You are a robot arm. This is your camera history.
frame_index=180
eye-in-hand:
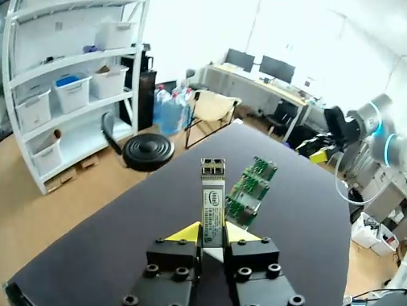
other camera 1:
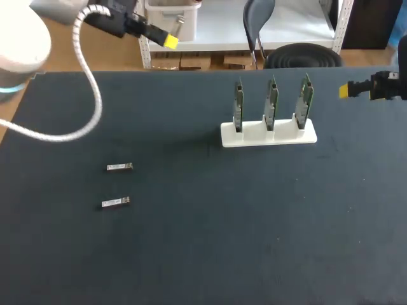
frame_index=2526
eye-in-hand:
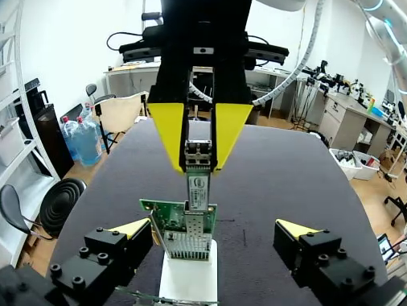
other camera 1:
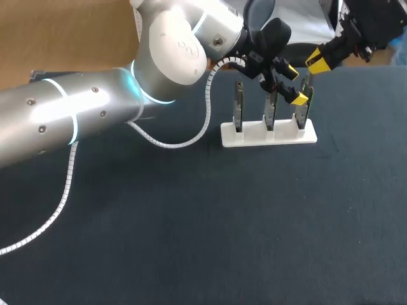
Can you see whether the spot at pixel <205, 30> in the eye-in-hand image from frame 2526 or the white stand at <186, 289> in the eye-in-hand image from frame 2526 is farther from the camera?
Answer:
The white stand at <186, 289> in the eye-in-hand image from frame 2526.
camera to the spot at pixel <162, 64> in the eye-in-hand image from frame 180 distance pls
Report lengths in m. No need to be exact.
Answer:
Around 2.1 meters.
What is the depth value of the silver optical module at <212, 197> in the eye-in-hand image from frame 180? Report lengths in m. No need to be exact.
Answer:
Around 0.1 meters.
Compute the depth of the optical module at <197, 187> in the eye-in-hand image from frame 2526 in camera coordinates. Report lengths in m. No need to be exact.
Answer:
Around 0.1 meters.
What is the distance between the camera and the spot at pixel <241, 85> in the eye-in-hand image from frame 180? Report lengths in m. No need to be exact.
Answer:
Around 3.0 meters.
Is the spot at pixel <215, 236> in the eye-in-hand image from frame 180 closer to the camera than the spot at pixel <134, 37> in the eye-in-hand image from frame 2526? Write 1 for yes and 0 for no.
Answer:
1
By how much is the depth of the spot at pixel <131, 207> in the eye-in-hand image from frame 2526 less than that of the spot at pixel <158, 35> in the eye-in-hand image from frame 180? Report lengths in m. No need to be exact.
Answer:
1.5 meters.
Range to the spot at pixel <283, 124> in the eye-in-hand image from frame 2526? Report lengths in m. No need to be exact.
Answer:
Around 2.4 meters.
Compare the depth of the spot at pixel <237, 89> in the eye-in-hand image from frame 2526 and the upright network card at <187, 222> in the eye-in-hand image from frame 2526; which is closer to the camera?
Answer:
The spot at pixel <237, 89> in the eye-in-hand image from frame 2526.
